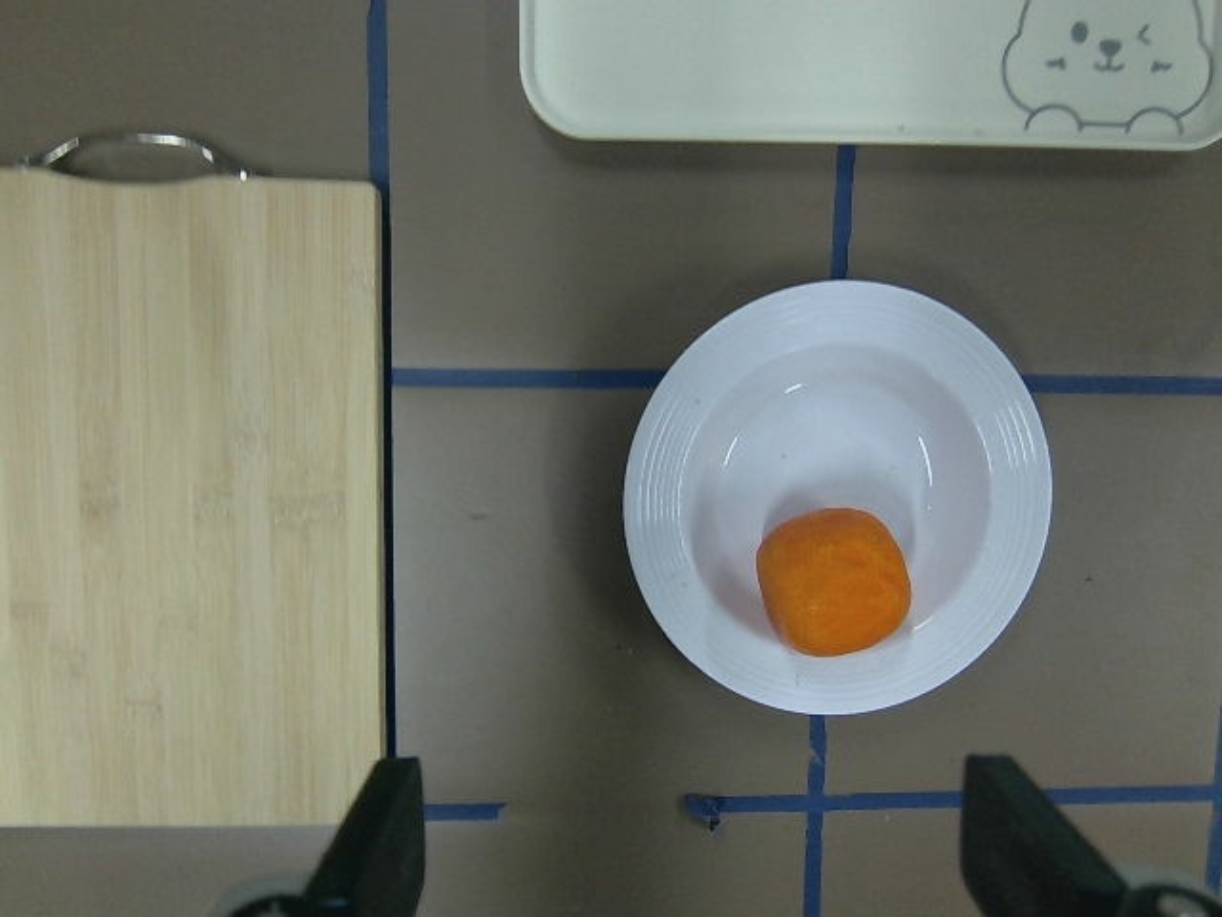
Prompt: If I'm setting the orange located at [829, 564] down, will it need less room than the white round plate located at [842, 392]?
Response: yes

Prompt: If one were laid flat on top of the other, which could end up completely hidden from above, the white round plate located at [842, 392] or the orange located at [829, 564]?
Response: the orange

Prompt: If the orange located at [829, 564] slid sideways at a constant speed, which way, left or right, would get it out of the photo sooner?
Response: right

